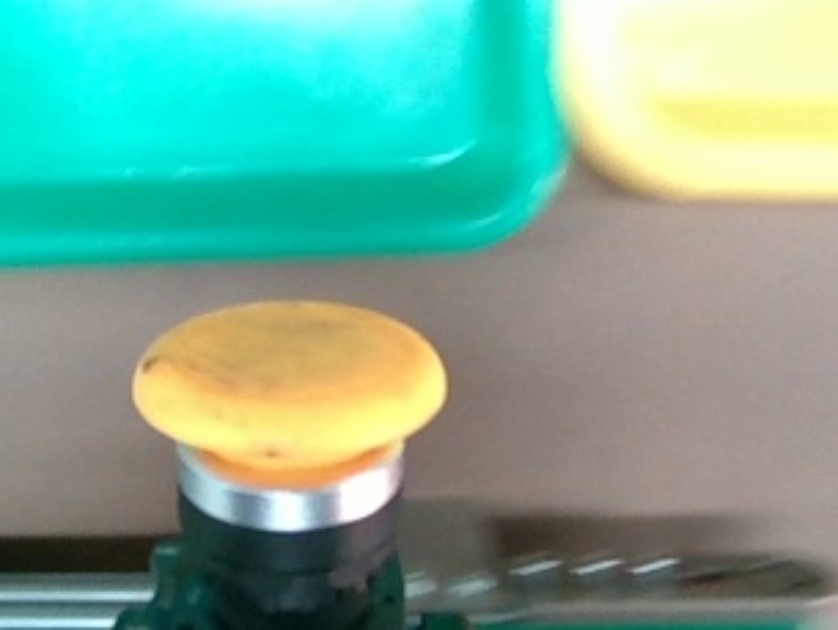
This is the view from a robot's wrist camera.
**How wide should I open the fingers to get around the yellow-capped button at [292, 394]? Round it. Don't use digits.**
Four centimetres.

